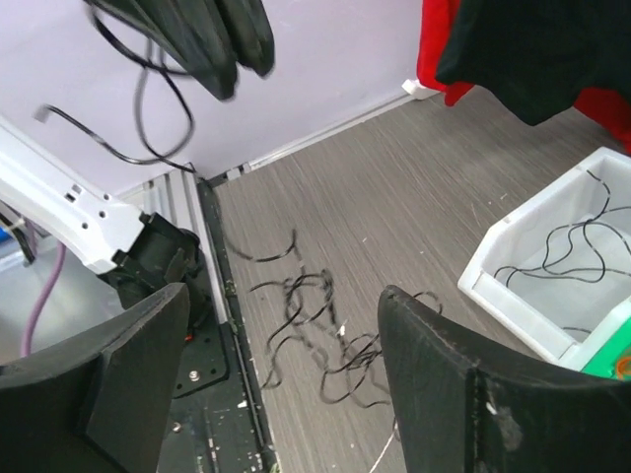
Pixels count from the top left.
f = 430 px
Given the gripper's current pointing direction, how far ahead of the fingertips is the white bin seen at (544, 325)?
3.4 inches
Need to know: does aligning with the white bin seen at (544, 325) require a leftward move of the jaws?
No
